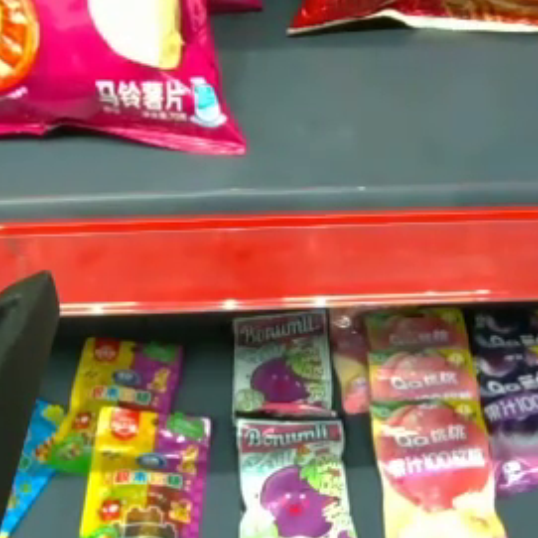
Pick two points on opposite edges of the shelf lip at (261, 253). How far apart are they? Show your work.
Physical size ≈ 3.9 cm
Endpoints: (260, 214), (263, 307)
Apparent size = √((263 − 260)² + (307 − 214)²) = 93 px
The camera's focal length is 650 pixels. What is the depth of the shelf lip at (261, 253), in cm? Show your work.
Depth = focal length × physical size / apparent size = 650 × 3.9 / 93 = 27.3 cm
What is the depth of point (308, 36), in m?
0.369
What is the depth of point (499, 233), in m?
0.265
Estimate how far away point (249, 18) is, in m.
0.385
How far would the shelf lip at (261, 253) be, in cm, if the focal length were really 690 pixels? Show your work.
Depth = focal length × physical size / apparent size = 690 × 3.9 / 93 = 28.9 cm
